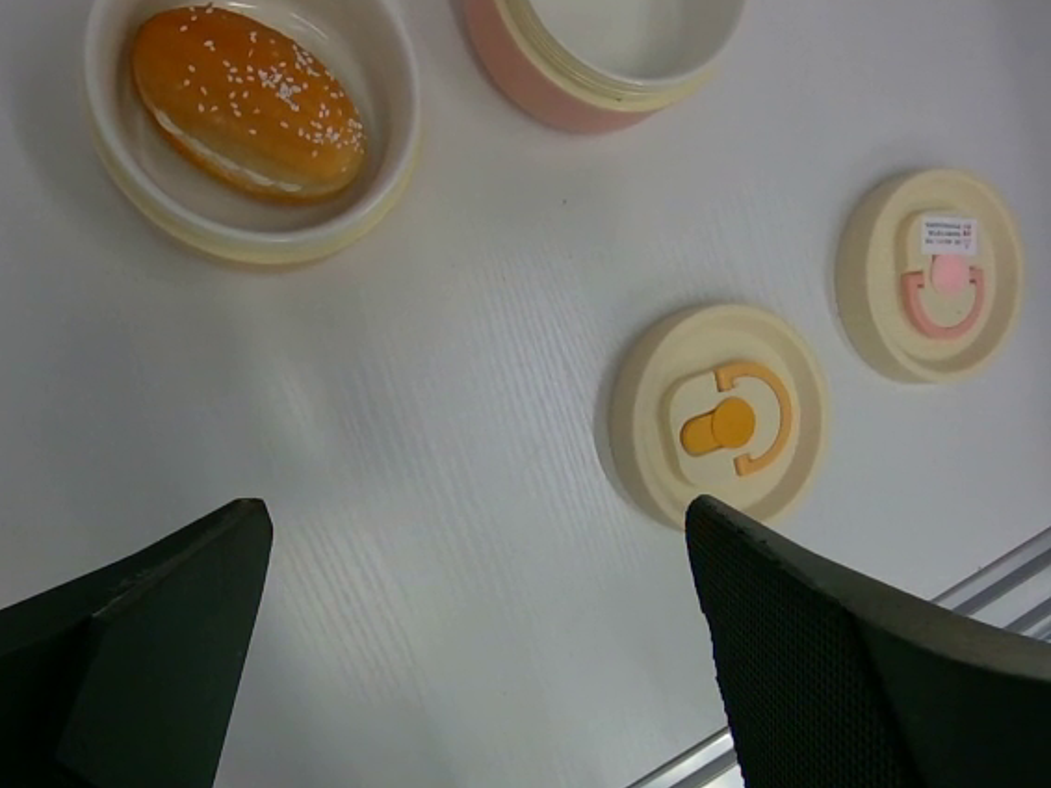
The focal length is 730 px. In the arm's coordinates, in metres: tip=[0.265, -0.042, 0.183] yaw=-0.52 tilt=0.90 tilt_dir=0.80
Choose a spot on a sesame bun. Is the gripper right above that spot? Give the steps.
Sesame bun: pixel (236, 95)
Where the gripper would land: (357, 466)
Offset right in the picture ≈ -0.048 m
Offset up in the picture ≈ 0.126 m
Picture right, in the arm's axes = (cos(yaw), sin(yaw)) = (cos(-0.52), sin(-0.52)) = (0.868, -0.497)
Picture up, in the arm's axes = (-sin(yaw), cos(yaw)) = (0.497, 0.868)
Move = offset right × picture right + offset up × picture up = -0.048 × (0.868, -0.497) + 0.126 × (0.497, 0.868) = (0.021, 0.133) m
Goal = tip + move = (0.265, -0.042) + (0.021, 0.133) = (0.286, 0.091) m
Distance to move = √(0.021² + 0.133²) = 0.135 m
Lined up (within 0.02 m)? 0.135 ≥ 0.02, so no
